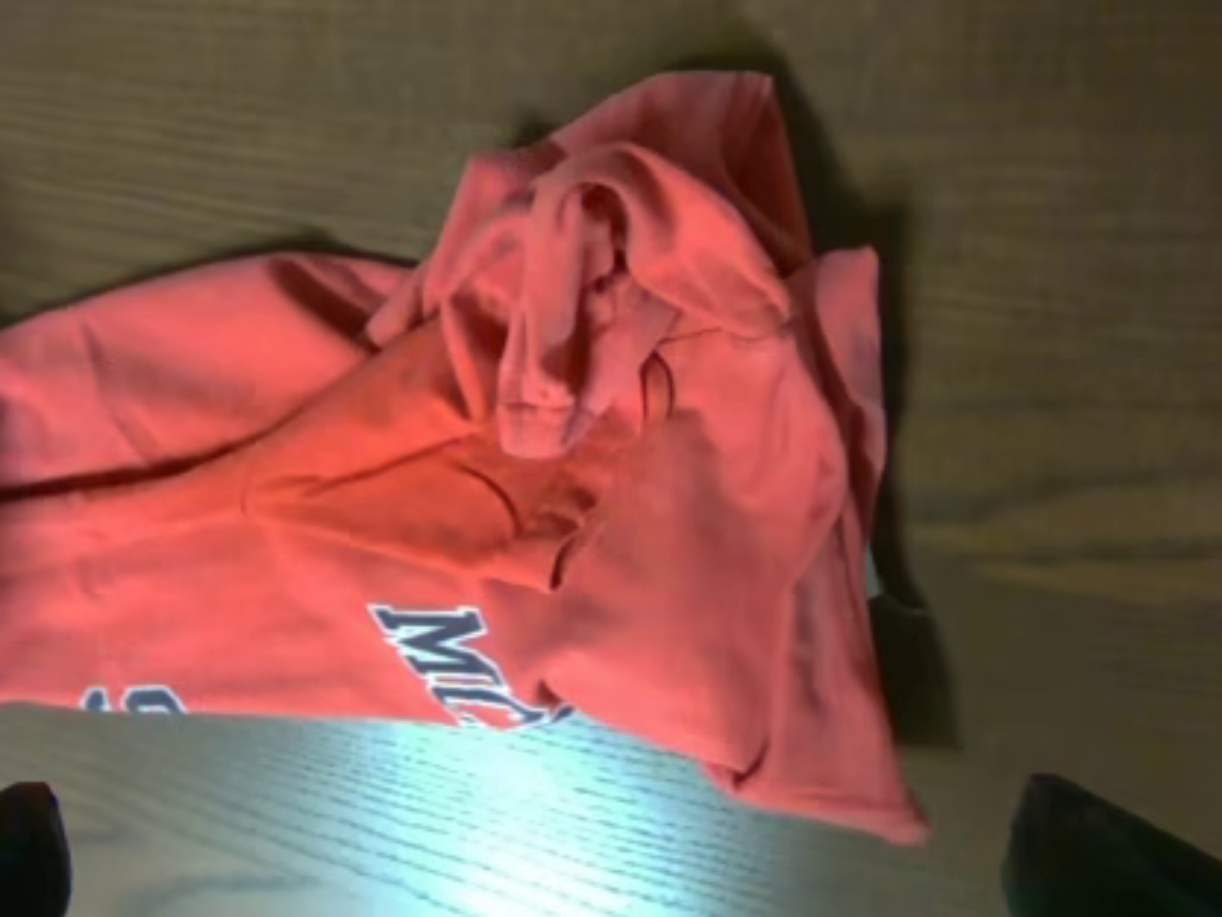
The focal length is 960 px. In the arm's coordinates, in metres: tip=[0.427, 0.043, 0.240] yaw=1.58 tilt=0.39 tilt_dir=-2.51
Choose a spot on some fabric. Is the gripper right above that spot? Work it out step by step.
Fabric: pixel (462, 492)
Spot straight below the gripper: (689, 543)
Offset right in the picture ≈ -0.079 m
Offset up in the picture ≈ 0.013 m
Picture right, in the arm's axes = (cos(yaw), sin(yaw)) = (cos(1.58), sin(1.58)) = (-0.009, 1.000)
Picture up, in the arm's axes = (-sin(yaw), cos(yaw)) = (-1.000, -0.009)
Move = offset right * picture right + offset up * picture up = -0.079 * (-0.009, 1.000) + 0.013 * (-1.000, -0.009) = (-0.012, -0.079) m
Goal = tip + move = (0.427, 0.043) + (-0.012, -0.079) = (0.415, -0.036) m
Length of the move = sqrt((-0.012)^2 + (-0.079)^2) = 0.080 m
Lined up (within 0.02 m)? 0.080 >= 0.02, so no
